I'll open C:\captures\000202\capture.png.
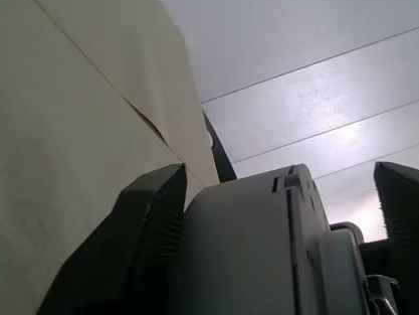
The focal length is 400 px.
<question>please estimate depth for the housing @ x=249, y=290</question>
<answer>It's roughly 8 cm from the lens.</answer>
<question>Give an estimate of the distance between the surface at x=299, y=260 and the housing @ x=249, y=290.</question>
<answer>roughly 1 cm</answer>
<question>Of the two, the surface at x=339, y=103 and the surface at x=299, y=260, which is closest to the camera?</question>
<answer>Looks like the surface at x=299, y=260.</answer>
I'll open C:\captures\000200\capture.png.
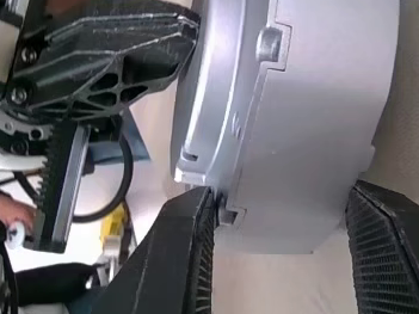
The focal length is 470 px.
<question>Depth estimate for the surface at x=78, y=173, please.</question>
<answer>I'd say 17 cm.</answer>
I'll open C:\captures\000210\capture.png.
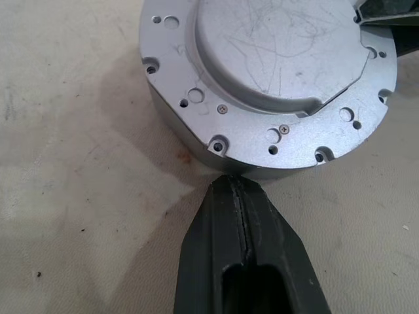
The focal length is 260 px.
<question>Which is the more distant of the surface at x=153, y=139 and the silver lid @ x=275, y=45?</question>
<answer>That's the surface at x=153, y=139.</answer>
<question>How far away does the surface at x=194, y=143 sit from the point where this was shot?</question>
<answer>It's about 9 cm away.</answer>
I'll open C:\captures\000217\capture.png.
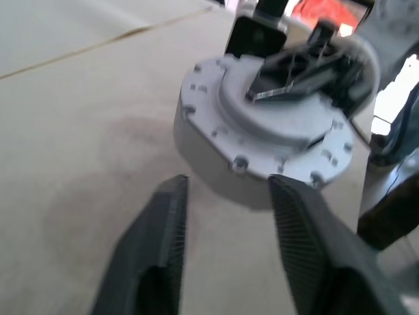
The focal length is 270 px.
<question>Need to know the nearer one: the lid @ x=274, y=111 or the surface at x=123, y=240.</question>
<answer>Closer: the surface at x=123, y=240</answer>
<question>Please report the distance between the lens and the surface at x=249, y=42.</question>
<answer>Approximately 21 cm.</answer>
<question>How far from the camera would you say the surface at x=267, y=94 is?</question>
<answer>It's roughly 11 cm from the lens.</answer>
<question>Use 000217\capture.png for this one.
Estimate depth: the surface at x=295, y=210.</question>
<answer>I'd estimate 7 cm.</answer>
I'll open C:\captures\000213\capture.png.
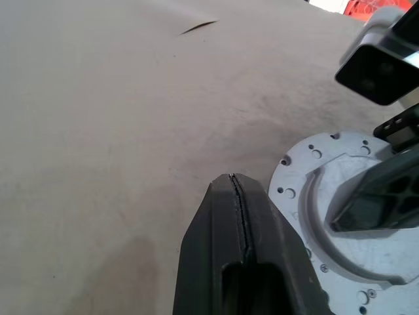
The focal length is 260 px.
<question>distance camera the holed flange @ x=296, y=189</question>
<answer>Its depth is about 13 cm.</answer>
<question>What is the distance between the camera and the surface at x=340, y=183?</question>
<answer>Maybe 12 cm.</answer>
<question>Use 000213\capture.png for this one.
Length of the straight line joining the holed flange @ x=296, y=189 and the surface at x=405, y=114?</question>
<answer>Around 8 cm, point to point.</answer>
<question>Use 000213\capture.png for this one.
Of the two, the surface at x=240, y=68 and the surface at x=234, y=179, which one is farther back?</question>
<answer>The surface at x=240, y=68 is further away.</answer>
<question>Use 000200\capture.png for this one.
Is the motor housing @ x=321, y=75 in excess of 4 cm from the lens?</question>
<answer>yes</answer>
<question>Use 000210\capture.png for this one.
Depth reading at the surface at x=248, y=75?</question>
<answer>8 cm.</answer>
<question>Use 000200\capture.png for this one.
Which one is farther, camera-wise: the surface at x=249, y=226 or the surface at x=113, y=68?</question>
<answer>The surface at x=113, y=68 is further away.</answer>
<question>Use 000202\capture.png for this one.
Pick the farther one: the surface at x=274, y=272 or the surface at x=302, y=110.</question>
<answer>Looks like the surface at x=302, y=110.</answer>
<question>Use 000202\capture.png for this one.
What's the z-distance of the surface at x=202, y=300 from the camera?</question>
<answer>Looks like 8 cm.</answer>
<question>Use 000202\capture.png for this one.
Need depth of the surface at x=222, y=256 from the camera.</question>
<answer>Roughly 8 cm from the viewpoint.</answer>
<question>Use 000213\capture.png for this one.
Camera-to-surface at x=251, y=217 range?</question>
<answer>Approximately 7 cm.</answer>
